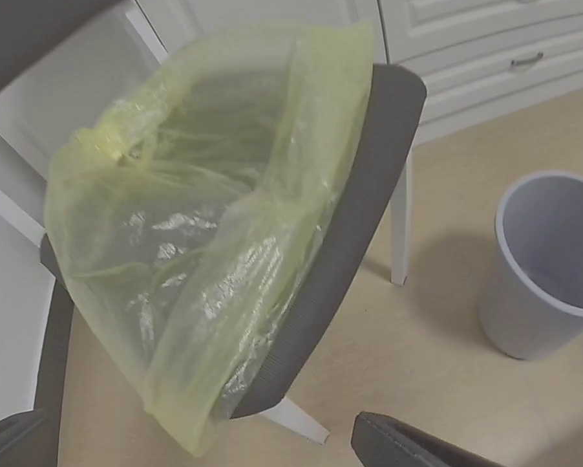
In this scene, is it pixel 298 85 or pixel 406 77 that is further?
pixel 406 77

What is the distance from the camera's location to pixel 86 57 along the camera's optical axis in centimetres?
48.3

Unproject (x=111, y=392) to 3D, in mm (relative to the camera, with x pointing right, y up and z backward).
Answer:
(-407, -380, -656)

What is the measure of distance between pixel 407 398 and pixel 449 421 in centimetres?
8.2

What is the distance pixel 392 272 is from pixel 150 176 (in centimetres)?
50.6

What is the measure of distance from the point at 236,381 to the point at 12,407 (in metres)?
0.739

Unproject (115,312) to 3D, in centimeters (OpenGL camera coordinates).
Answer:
(-11.3, -5.1, -19.3)

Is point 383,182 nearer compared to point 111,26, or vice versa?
point 383,182

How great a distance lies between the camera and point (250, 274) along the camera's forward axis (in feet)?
0.605

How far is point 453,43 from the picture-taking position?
67.5cm

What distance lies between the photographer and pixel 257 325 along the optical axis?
183 millimetres

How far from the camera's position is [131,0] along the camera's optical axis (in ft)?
1.326

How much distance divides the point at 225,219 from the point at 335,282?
3.29 inches

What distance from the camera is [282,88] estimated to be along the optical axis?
0.970 feet

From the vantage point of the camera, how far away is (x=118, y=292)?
0.651 feet

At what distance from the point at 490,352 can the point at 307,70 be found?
0.558m

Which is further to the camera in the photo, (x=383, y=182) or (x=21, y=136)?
(x=21, y=136)

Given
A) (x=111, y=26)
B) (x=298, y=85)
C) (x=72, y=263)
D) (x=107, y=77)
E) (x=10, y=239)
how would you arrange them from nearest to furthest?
(x=72, y=263)
(x=298, y=85)
(x=111, y=26)
(x=107, y=77)
(x=10, y=239)

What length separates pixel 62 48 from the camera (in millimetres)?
455

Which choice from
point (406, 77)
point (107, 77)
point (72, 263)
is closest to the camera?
point (72, 263)

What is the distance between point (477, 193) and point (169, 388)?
31.19 inches

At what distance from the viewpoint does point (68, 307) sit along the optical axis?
2.685 feet

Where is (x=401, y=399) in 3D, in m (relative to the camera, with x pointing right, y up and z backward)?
(0.200, -0.277, -0.546)
